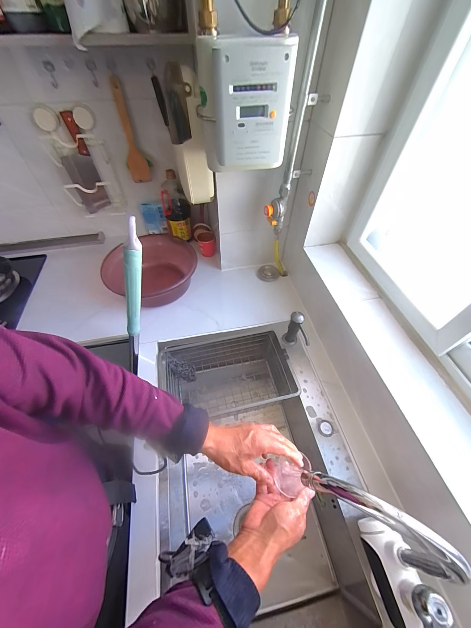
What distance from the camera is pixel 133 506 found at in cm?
49.7

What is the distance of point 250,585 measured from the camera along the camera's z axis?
30.4 cm

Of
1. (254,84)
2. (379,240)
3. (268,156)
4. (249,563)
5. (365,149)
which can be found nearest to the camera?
(249,563)

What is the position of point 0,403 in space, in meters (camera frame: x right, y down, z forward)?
(-0.246, 0.094, 0.250)

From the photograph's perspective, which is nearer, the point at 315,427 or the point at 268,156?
the point at 268,156

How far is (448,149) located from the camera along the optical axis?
1.897ft

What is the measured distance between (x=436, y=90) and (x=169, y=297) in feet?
2.698

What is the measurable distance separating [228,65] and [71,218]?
37.59 inches

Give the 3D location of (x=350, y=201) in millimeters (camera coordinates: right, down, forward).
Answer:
(342, -334, 706)

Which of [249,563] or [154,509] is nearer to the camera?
[249,563]

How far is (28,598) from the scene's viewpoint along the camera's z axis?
20.8 centimetres

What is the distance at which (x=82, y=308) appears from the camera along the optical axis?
1.118 m

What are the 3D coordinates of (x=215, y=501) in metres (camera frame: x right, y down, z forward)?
(-0.057, 0.544, 0.691)

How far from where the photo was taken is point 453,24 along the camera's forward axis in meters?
0.418

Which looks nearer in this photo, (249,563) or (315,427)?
(249,563)

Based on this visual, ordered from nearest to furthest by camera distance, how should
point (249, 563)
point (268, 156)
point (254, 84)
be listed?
point (249, 563) < point (254, 84) < point (268, 156)

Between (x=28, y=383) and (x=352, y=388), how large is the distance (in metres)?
0.676

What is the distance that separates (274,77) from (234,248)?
51.2 centimetres

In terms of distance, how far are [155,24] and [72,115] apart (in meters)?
0.374

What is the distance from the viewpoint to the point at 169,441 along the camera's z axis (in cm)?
39.0

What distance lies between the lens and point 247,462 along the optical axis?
395 mm

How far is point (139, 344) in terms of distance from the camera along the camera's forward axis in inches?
29.05

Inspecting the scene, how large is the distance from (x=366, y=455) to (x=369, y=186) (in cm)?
69.3
